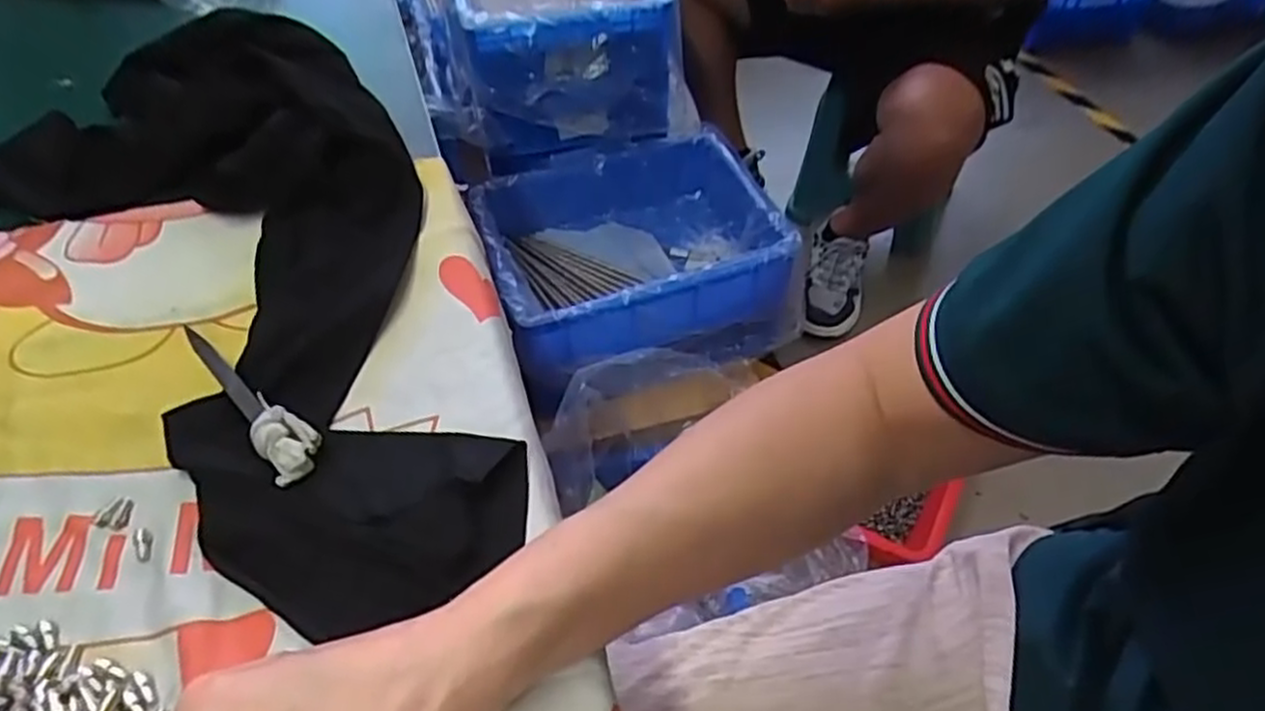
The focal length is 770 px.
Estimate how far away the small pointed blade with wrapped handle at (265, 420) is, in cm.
33.9
